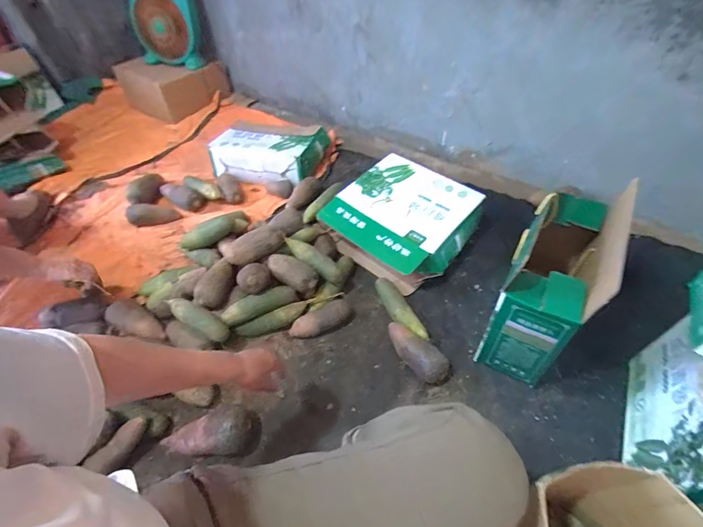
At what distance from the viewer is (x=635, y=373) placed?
78.2 centimetres

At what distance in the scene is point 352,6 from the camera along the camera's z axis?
1109mm

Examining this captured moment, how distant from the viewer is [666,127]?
0.923 metres

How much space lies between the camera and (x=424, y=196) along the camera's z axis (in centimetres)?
104.0

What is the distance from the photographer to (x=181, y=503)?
0.349 m

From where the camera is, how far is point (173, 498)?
352 millimetres

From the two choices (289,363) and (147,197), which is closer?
(289,363)

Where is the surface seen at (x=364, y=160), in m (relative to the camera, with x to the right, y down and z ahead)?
(0.052, -0.403, 1.418)

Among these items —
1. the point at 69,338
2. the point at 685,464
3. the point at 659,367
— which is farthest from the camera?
the point at 659,367

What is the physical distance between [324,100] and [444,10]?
54.7cm

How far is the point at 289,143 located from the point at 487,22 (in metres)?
0.693

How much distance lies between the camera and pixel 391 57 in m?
1.164

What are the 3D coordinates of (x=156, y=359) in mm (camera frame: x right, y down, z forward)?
(-228, 113, 425)

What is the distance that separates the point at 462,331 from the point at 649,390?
37.8 cm

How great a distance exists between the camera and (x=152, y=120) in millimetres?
1479

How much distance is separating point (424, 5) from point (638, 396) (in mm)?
1118

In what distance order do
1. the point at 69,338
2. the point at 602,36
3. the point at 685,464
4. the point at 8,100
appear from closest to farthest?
the point at 69,338 < the point at 685,464 < the point at 602,36 < the point at 8,100

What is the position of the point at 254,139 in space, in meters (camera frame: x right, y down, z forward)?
(-0.345, -0.441, 1.288)

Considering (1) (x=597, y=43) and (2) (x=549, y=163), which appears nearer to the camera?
(1) (x=597, y=43)

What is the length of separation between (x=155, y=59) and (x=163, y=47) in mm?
111

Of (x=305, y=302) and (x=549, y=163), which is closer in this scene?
(x=305, y=302)

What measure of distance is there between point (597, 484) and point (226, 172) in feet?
4.118

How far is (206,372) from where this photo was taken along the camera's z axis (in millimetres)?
475
